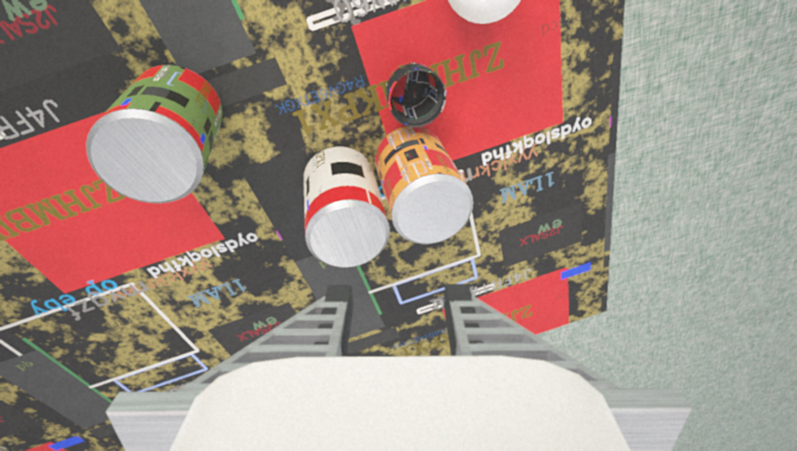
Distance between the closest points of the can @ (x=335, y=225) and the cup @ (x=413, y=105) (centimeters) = 5.7
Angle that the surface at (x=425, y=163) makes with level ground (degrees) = 90
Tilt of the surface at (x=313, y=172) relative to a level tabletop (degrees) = 90
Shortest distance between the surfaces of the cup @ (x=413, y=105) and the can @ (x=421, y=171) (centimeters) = 1.4
